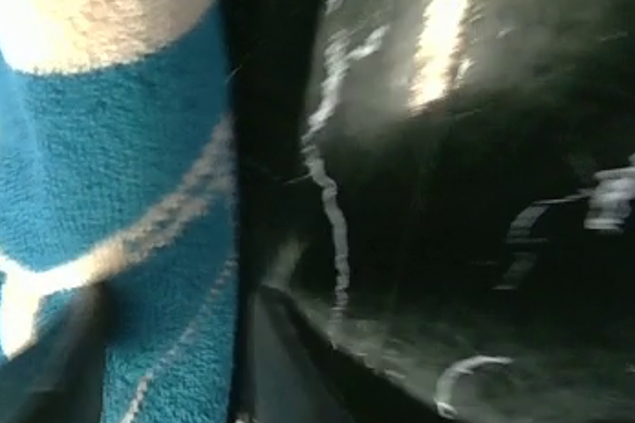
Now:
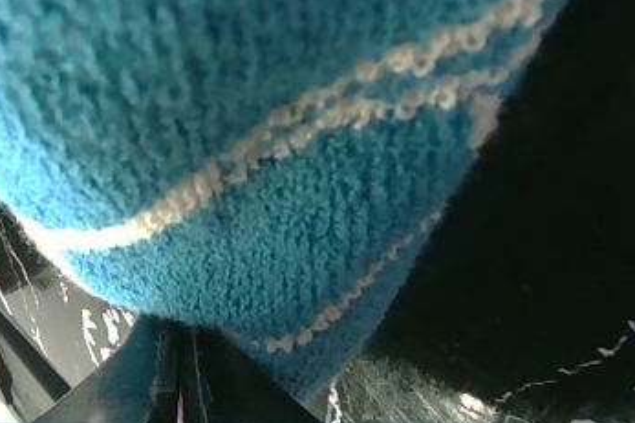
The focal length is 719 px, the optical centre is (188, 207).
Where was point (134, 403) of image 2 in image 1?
on the gripper
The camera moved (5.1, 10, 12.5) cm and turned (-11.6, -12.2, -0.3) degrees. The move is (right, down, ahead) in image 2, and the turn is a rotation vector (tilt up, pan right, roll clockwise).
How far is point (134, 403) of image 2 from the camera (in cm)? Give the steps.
Match in image 1: it moves with the camera, so can't triangulate
Depth by eye ≈ 8.6 cm
